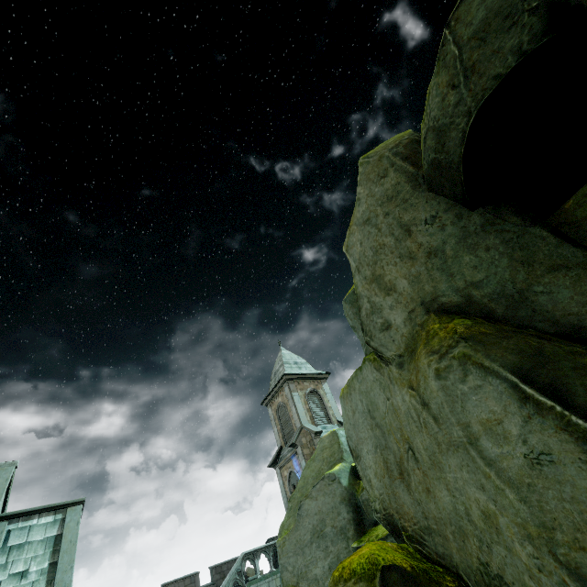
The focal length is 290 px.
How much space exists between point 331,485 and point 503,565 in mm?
8113

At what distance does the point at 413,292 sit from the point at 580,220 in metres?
1.74

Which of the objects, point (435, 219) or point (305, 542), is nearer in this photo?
point (435, 219)

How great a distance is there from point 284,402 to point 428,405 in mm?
27122

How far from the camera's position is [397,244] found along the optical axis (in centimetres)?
418

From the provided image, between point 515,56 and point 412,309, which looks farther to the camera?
point 412,309

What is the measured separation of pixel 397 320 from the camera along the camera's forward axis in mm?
4141

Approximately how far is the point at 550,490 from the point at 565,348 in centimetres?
113

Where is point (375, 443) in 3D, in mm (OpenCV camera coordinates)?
(1292, 2361, 4621)

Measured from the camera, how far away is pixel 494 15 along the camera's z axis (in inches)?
98.8

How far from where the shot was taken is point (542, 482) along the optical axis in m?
2.11

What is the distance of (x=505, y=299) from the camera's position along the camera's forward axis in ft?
10.1

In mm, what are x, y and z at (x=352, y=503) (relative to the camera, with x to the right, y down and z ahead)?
(1808, 6432, 8969)

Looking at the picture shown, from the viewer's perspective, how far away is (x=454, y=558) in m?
2.98

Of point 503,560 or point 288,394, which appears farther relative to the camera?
point 288,394

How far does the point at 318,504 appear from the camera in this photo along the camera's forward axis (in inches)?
369

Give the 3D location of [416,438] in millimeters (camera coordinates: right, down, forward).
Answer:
(1481, 1745, 3523)

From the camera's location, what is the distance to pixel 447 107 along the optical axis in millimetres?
2953

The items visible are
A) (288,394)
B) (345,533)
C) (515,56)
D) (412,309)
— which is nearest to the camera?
(515,56)

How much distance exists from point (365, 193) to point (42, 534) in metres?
22.0

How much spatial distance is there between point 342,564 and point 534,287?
3.66 m

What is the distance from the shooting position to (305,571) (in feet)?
27.9

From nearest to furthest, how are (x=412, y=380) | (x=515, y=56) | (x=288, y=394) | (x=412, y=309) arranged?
(x=515, y=56) < (x=412, y=380) < (x=412, y=309) < (x=288, y=394)
